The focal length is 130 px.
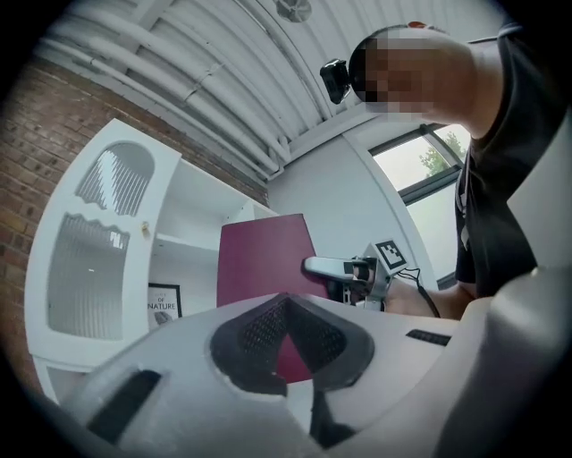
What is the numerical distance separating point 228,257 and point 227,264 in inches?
0.52

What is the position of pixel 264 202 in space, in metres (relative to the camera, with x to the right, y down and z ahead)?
(-0.248, -0.263, 1.466)

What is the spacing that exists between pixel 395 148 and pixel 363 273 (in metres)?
1.82

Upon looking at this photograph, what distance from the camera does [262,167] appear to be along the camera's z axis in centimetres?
130.0

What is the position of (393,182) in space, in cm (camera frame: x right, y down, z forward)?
(110.2, -44.8, 114.2)

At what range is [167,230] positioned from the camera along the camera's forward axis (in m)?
0.49

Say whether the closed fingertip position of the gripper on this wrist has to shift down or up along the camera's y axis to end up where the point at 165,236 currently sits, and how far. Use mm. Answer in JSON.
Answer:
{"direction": "up", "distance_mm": 24}

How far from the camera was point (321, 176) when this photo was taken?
4.175 ft

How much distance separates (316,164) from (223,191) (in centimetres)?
107.5

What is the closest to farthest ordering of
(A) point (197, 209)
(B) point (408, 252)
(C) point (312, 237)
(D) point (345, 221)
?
(A) point (197, 209) → (B) point (408, 252) → (D) point (345, 221) → (C) point (312, 237)

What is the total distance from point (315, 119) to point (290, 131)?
317 millimetres

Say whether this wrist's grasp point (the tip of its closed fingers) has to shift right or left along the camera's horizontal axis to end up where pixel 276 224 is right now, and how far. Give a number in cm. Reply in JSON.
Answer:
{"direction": "left", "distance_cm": 2.7}

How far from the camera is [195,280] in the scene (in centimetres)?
52.5

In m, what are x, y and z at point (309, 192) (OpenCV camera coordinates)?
(0.226, -0.330, 1.291)

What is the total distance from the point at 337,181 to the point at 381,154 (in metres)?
0.78

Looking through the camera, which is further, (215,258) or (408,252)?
(408,252)

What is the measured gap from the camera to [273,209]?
1.49 metres

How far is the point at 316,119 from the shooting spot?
1275mm

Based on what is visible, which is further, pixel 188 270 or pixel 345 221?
pixel 345 221

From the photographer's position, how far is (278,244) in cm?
23.0

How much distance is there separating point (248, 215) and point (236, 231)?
1.508 feet

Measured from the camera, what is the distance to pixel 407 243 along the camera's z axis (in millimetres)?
744

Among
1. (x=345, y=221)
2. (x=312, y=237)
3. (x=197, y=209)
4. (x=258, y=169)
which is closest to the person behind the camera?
(x=197, y=209)

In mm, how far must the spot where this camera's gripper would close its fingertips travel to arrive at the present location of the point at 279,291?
90

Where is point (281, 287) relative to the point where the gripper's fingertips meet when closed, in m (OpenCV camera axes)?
(-0.015, 0.037, 0.080)

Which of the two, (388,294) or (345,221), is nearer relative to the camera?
(388,294)

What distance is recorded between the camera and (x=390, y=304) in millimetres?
163
